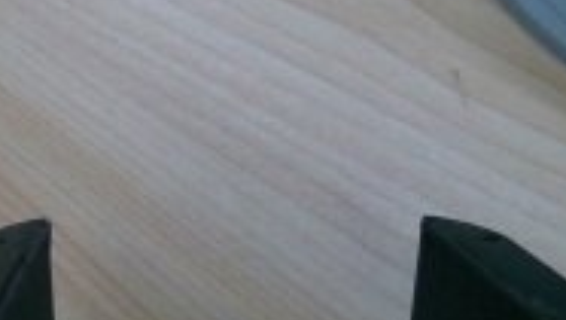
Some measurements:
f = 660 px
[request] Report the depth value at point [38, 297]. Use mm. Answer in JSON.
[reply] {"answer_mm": 84}
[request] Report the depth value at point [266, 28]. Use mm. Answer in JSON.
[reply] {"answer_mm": 167}
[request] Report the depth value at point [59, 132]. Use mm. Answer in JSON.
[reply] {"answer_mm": 151}
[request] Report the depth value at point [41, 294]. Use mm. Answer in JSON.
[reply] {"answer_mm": 85}
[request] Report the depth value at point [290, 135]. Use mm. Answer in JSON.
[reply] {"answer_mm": 157}
